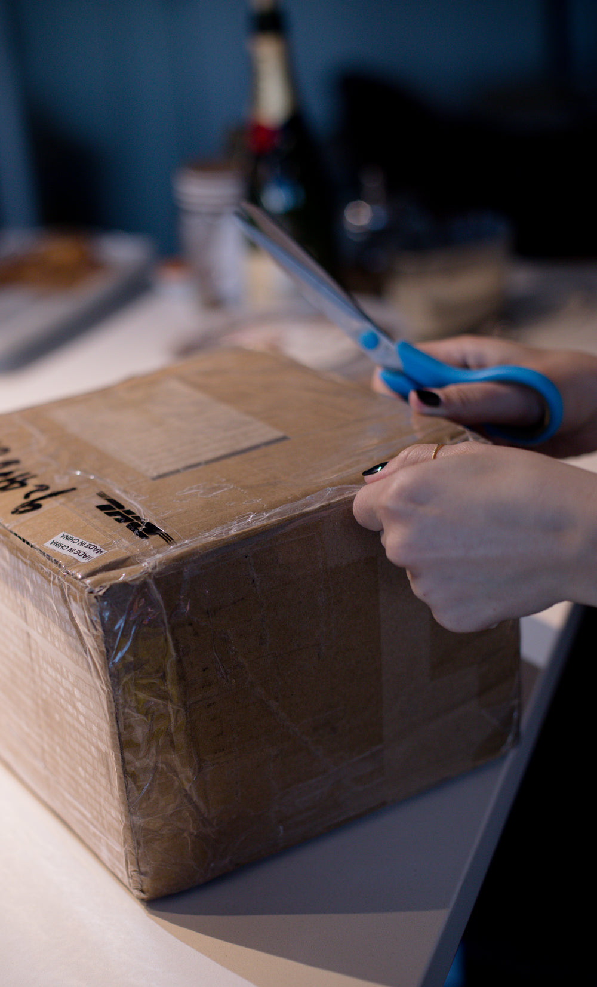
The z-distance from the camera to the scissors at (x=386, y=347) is 59.3 centimeters.
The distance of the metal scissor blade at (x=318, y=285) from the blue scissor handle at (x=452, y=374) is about 7.5 centimeters.
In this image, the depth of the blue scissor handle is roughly 59.7 centimeters.
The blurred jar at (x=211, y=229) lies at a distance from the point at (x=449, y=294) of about 23.0 centimeters.
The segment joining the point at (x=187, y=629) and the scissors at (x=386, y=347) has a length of 19.2 centimeters.
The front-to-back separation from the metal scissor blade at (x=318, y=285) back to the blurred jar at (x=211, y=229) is 48.1 centimeters.
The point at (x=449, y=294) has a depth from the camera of 94.3 centimeters.
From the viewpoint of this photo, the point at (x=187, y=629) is 46.4 centimeters away.
